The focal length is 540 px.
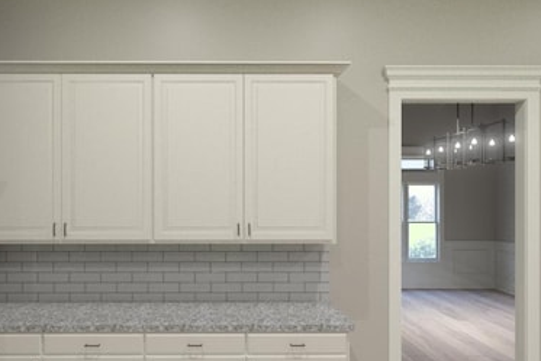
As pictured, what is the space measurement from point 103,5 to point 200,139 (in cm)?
119

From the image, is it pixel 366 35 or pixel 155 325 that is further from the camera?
pixel 366 35

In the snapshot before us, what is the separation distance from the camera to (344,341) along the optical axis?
2.90 meters

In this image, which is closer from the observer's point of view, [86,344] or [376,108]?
[86,344]

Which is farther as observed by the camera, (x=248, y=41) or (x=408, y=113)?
(x=408, y=113)

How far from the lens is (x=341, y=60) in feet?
11.8

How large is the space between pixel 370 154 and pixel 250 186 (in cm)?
92

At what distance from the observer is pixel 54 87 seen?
10.1ft

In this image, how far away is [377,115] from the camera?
142 inches

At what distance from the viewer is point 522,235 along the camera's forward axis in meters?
3.72

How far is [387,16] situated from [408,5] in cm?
16

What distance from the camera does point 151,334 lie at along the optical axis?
281 cm

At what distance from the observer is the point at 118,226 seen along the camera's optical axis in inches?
121

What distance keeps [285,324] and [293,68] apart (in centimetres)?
146

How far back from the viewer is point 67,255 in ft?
10.9

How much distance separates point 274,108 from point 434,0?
1.40 metres

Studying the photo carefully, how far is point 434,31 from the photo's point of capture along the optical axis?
12.1ft

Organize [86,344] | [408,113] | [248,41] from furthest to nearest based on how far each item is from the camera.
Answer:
1. [408,113]
2. [248,41]
3. [86,344]

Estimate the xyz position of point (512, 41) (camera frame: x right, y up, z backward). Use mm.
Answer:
(1594, 918, -3743)

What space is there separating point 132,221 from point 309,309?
119 cm

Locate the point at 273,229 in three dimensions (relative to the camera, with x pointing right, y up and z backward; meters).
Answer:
(0.01, -0.29, -3.16)

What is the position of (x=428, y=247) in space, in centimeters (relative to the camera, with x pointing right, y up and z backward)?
(276, -118, -965)

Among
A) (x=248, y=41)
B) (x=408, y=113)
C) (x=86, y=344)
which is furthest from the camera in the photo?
(x=408, y=113)
